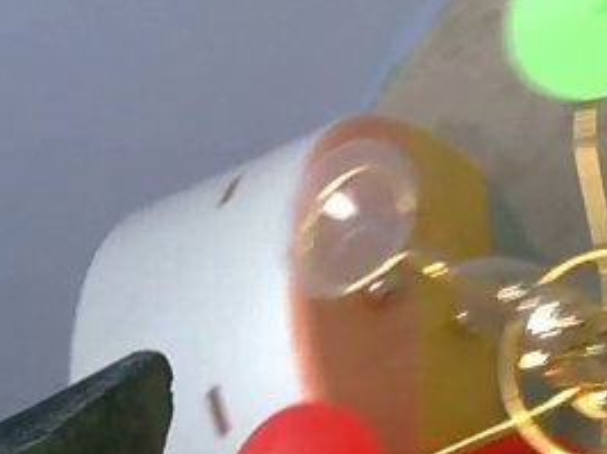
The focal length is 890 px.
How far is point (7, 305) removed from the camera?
0.72 m

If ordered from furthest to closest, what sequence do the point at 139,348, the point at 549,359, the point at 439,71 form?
the point at 439,71
the point at 139,348
the point at 549,359

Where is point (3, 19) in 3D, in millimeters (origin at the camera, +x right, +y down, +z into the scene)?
(-192, -136, 624)

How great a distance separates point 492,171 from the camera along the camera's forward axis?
666mm

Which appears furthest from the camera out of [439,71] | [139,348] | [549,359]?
[439,71]

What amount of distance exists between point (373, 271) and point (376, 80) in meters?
0.50

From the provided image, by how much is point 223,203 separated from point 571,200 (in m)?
0.27

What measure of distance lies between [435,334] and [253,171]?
0.13 metres

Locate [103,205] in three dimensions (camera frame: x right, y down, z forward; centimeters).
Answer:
(-15.0, -1.7, 72.2)

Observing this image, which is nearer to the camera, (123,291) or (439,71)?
(123,291)

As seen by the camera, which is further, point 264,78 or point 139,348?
point 264,78

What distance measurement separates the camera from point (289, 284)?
404 mm

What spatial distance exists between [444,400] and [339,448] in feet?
0.56

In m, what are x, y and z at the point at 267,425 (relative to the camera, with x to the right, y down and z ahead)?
(-0.011, 0.067, 0.308)

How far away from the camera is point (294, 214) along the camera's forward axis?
418 millimetres

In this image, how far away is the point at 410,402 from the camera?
42.8cm

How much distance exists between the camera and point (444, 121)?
71.6 cm

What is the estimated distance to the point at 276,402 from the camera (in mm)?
403

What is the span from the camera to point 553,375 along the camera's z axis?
0.23 m

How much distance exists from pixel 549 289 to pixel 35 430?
0.500 ft

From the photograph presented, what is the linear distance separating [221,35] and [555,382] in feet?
1.69

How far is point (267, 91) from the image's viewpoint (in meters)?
0.74

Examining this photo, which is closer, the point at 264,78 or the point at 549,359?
the point at 549,359
